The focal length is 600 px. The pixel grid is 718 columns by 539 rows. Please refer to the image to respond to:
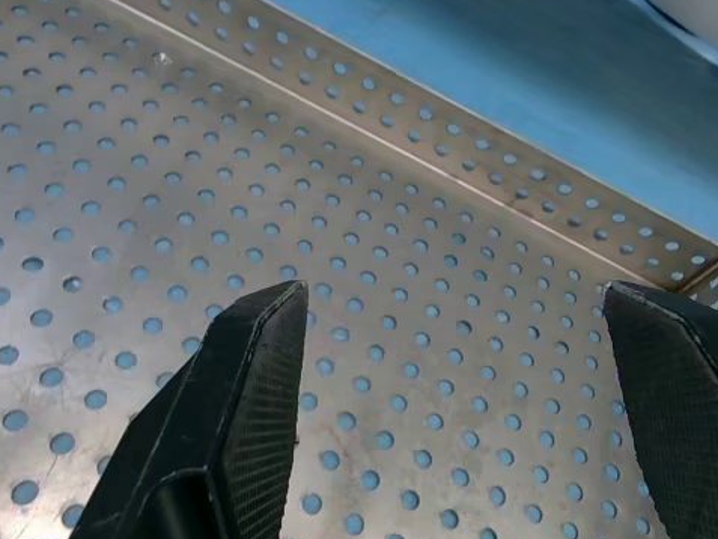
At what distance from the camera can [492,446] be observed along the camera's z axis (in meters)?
0.21

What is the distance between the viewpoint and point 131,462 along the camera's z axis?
0.209ft

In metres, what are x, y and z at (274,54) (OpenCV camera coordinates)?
(-0.038, -0.098, 0.270)

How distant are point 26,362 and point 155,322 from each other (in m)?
0.04

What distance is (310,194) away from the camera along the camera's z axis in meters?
0.25

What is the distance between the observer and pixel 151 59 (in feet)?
0.86

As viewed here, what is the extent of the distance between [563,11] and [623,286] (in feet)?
1.32

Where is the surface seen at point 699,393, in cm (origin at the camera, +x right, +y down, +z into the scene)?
(4.1, 1.5, 7.0)

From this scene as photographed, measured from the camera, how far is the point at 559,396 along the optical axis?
234mm

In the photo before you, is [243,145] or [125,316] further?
[243,145]

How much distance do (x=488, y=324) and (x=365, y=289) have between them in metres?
0.05

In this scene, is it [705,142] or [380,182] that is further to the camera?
[705,142]

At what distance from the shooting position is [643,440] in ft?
0.28

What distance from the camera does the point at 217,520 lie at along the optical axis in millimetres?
64

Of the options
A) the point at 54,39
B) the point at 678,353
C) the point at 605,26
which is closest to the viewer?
the point at 678,353

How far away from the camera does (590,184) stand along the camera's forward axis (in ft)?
0.86

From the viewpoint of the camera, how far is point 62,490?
167mm

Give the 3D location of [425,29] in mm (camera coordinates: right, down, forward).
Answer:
(40, -144, 348)

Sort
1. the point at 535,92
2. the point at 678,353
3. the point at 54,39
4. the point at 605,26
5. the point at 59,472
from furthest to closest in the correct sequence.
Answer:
the point at 605,26
the point at 535,92
the point at 54,39
the point at 59,472
the point at 678,353

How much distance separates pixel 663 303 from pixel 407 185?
0.19m

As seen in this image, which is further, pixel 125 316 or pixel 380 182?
pixel 380 182

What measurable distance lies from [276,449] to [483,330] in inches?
6.74

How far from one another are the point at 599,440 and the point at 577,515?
33mm
